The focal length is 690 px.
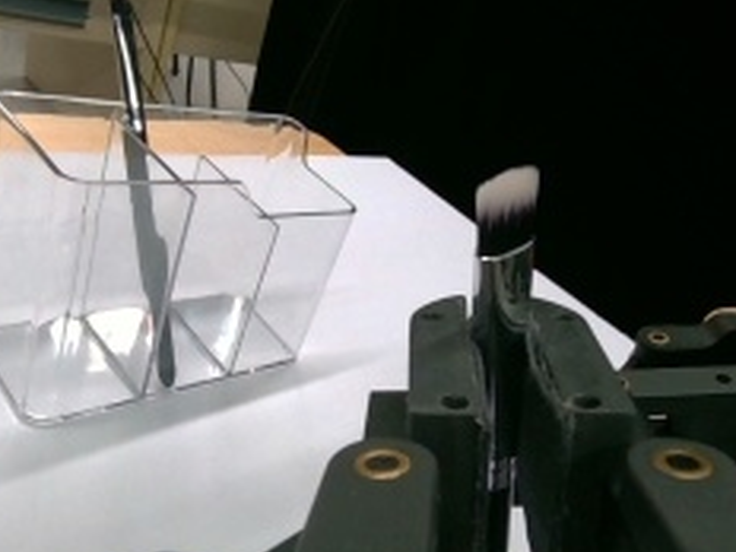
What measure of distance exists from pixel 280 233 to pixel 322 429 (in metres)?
0.090

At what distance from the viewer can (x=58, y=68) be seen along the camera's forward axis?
182.2 cm

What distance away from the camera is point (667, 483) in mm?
64

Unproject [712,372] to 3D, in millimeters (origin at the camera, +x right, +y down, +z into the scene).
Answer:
(78, 22, 148)

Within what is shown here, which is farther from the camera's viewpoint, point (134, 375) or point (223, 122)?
point (223, 122)

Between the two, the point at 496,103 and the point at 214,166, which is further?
the point at 496,103

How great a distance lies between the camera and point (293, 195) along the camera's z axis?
0.322 metres

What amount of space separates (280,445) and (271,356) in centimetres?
5.0

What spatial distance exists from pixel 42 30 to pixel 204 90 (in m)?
0.441

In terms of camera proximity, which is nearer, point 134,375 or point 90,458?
point 90,458

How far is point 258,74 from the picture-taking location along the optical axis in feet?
4.904

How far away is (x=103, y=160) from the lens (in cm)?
26.8

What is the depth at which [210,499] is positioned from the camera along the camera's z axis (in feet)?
0.821

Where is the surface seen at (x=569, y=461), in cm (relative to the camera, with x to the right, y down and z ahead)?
(2.3, 2.1, 7.5)

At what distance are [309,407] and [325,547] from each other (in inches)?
10.09

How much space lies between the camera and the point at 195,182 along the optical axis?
233mm

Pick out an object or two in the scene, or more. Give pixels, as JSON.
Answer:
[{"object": "clear plastic divided organiser", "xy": [144, 277]}]

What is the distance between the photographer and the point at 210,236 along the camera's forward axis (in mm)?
250
